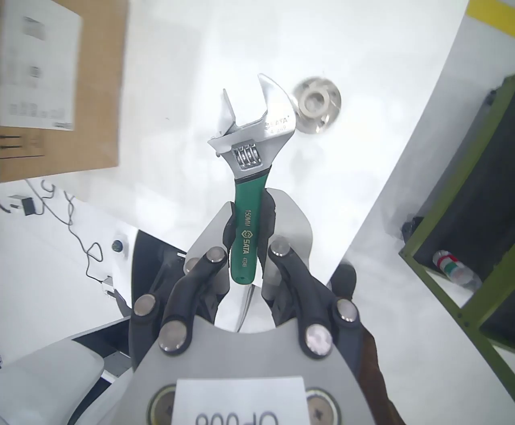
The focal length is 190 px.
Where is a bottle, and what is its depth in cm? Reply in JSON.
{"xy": [452, 267], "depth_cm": 56.1}
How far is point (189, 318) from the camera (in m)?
0.062
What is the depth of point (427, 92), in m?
0.177
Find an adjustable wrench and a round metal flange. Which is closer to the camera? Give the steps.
Adjustable wrench: pixel (252, 161), depth ≈ 10.0 cm
Round metal flange: pixel (316, 105), depth ≈ 20.1 cm
Comparison: 10.0 < 20.1
Answer: adjustable wrench
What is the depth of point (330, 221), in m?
0.240
